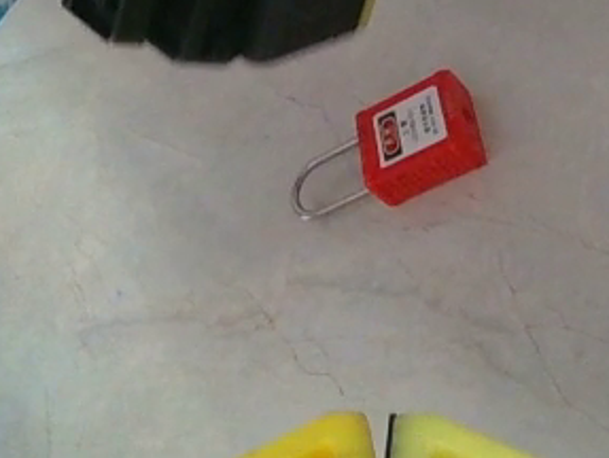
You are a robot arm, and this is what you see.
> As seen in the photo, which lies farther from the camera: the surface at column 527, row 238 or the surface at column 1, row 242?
I think the surface at column 1, row 242.
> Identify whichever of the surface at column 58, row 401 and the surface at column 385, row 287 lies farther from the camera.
The surface at column 58, row 401 is further.
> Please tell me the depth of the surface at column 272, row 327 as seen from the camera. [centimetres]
Looks like 35.4 cm.
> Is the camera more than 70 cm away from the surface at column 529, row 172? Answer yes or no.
no
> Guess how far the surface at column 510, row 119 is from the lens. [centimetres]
It's 32.0 cm away.
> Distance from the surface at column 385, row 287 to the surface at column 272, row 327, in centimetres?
I get 5.6 cm.
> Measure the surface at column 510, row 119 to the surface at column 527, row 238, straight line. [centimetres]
That's roughly 5.2 cm.
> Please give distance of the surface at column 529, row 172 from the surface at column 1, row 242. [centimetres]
Somewhere around 33.8 cm.
